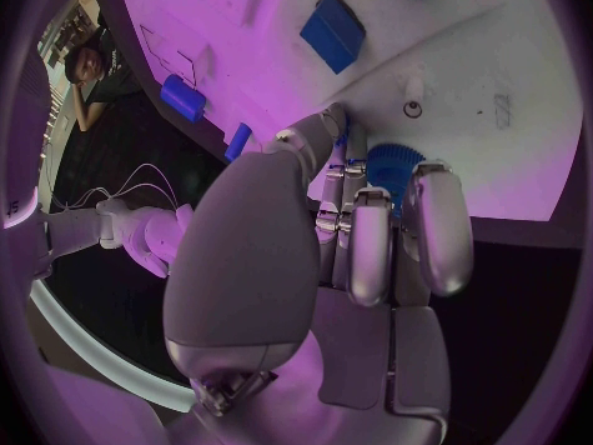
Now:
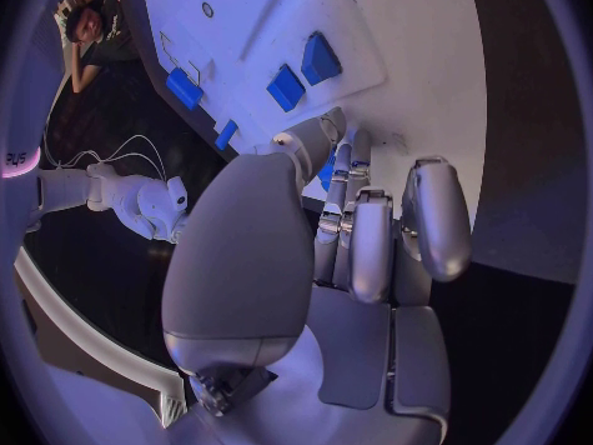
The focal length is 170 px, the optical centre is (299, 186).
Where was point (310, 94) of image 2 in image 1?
[372, 42]
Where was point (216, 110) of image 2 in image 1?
[223, 117]
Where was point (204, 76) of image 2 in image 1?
[201, 72]
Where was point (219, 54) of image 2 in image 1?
[216, 30]
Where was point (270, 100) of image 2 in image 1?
[296, 77]
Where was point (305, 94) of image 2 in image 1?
[362, 44]
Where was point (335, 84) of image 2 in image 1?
[421, 13]
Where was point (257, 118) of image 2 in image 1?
[277, 112]
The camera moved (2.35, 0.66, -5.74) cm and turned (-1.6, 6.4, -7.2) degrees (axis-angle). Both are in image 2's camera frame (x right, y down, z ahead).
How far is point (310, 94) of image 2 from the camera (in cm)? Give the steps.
In image 1: (372, 42)
Lens distortion: too large to triangulate
Depth ≈ 12.0 cm
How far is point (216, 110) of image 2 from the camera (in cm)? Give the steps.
In image 1: (223, 117)
Lens distortion: too large to triangulate
Depth ≈ 27.5 cm
